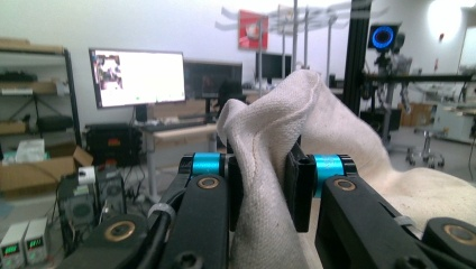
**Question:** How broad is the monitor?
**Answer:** About 0.36 metres

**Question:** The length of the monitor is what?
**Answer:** About 0.60 metres

